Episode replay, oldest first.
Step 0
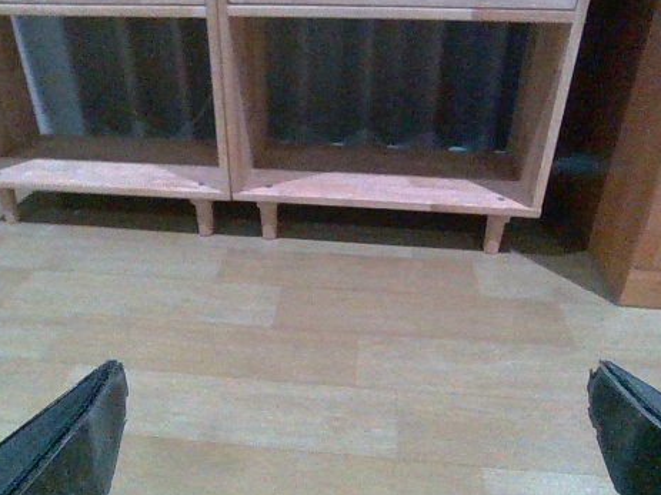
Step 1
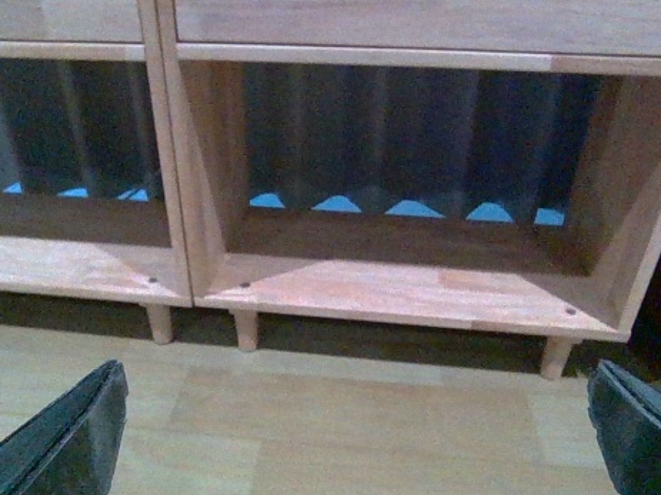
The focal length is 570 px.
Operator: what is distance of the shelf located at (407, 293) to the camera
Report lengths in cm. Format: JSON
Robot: {"value_cm": 84.4}
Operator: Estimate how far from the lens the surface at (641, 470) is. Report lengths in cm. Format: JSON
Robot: {"value_cm": 8.8}
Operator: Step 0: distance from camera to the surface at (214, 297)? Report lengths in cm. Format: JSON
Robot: {"value_cm": 101.9}
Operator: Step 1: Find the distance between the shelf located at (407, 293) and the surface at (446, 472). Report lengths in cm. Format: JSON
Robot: {"value_cm": 25.3}
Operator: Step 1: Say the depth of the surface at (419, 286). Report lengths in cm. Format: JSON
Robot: {"value_cm": 86.0}
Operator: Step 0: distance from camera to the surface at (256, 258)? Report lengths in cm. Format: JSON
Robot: {"value_cm": 112.5}
